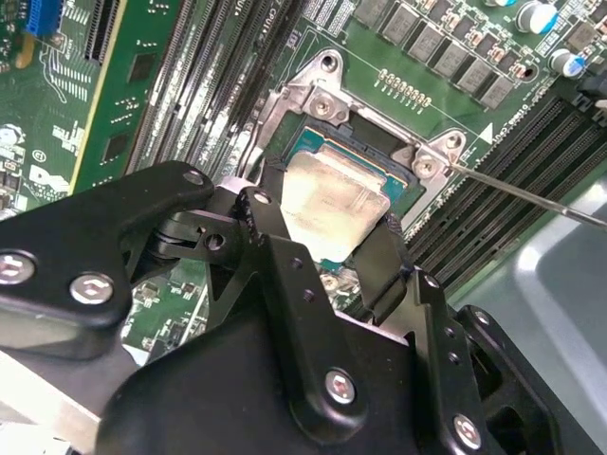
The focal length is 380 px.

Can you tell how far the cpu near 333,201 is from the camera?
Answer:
144 mm
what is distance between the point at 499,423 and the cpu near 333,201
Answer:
86 mm
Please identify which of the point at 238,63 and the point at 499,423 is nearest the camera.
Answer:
The point at 499,423
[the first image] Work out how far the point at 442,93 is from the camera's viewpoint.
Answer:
134 mm
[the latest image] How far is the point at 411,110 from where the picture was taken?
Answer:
137 mm
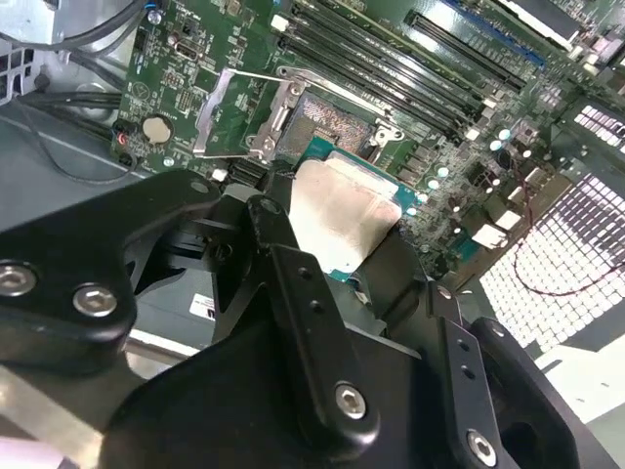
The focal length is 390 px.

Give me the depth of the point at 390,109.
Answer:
276 mm
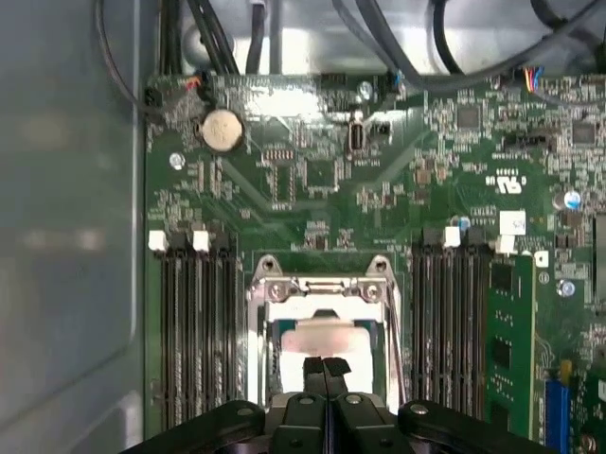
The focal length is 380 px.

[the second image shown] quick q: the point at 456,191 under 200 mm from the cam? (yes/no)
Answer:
No
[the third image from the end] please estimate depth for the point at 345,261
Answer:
172 mm
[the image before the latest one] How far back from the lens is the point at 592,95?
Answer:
254 mm
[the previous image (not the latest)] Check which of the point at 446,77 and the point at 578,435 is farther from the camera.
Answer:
The point at 446,77
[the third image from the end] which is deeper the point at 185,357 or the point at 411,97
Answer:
The point at 411,97
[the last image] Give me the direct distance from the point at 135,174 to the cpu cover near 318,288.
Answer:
106 mm
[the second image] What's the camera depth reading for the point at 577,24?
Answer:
182 mm
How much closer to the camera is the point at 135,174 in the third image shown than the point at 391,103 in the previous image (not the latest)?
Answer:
86 mm
